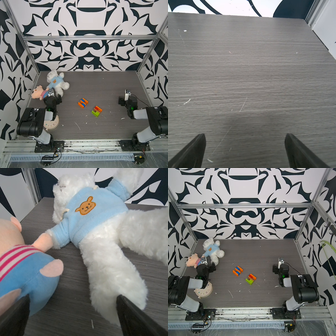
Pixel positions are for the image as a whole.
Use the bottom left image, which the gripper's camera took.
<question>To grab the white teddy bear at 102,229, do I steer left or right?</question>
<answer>I'd say right.</answer>
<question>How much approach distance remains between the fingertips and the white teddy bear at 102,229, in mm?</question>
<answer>That'd be 91 mm.</answer>
